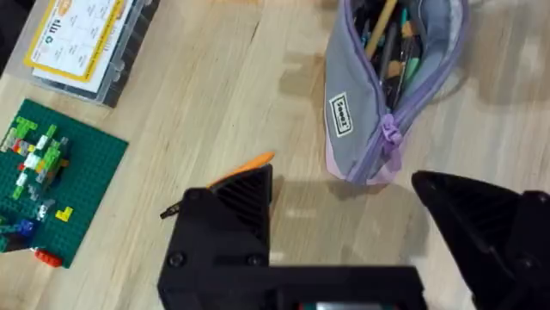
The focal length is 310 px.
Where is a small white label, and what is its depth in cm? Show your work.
Location: (339, 102)
Opposite edges: (336, 94), (345, 134)
Apparent size = sqrt((345 - 336)**2 + (134 - 94)**2) = 41 px
True size ~ 4.0 cm
Depth = focal length * true size / apparent size = 310 * 4.0 / 41 = 30.2 cm
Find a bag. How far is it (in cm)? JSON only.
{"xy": [367, 128], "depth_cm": 27.2}
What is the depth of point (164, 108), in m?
0.384
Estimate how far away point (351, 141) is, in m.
0.291
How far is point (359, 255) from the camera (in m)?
0.328
